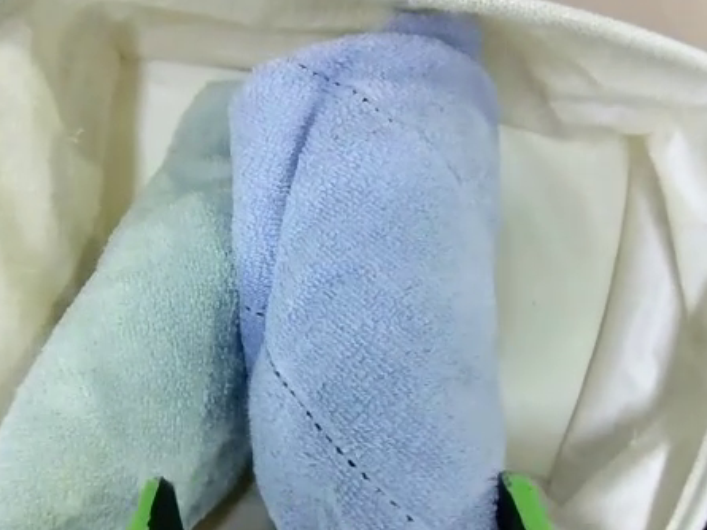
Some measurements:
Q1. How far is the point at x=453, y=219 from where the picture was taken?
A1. 133 mm

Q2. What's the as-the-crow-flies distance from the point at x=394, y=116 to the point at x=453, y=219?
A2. 28 mm

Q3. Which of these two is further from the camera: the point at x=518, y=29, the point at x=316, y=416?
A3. the point at x=518, y=29

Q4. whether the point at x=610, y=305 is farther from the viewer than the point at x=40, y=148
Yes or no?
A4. yes

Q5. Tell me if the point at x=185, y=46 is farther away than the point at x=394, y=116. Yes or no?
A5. yes

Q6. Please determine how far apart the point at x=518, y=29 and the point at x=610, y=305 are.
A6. 172 mm

